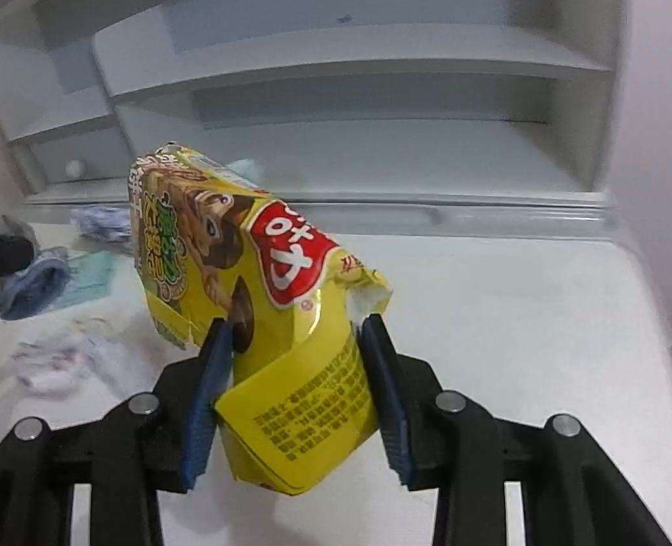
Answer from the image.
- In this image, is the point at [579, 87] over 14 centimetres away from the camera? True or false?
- True
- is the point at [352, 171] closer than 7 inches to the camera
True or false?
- False
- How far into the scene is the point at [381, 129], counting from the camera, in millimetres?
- 435 millimetres from the camera.
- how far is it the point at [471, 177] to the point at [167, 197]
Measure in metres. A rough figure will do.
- I'd say 0.29 metres.
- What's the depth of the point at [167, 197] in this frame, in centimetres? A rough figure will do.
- Maybe 13 centimetres.
